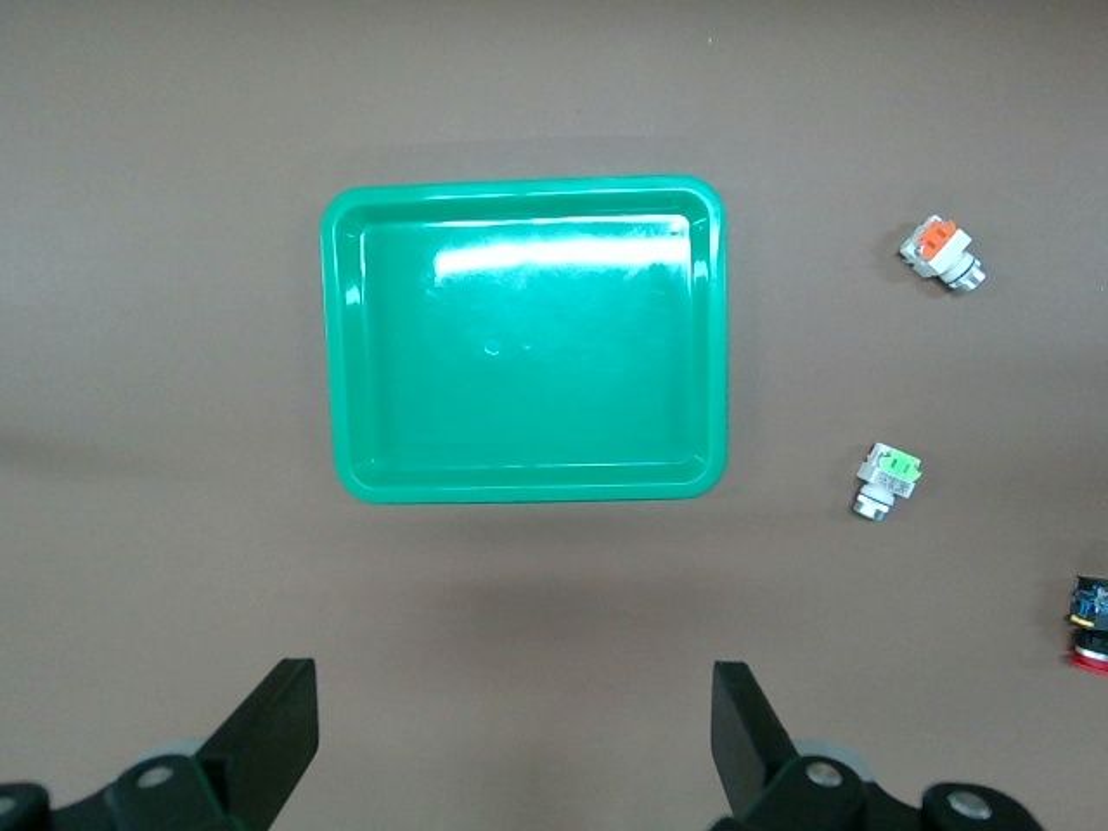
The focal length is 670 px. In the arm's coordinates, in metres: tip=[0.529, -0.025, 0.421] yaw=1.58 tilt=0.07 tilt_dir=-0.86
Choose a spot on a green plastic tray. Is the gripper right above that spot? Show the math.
Green plastic tray: at (528, 329)
Going straight down, the gripper lands at: (572, 430)
Error right in the picture ≈ -0.037 m
Error up in the picture ≈ 0.088 m
Picture right, in the arm's axes = (cos(yaw), sin(yaw)) = (cos(1.58), sin(1.58)) = (-0.009, 1.000)
Picture up, in the arm's axes = (-sin(yaw), cos(yaw)) = (-1.000, -0.009)
Move = error right × picture right + error up × picture up = -0.037 × (-0.009, 1.000) + 0.088 × (-1.000, -0.009) = (-0.088, -0.038) m
Target = tip + move = (0.529, -0.025) + (-0.088, -0.038) = (0.441, -0.063) m
Length of the move = √((-0.088)² + (-0.038)²) = 0.096 m
Lined up (within 0.02 m)? 0.096 ≥ 0.02, so no
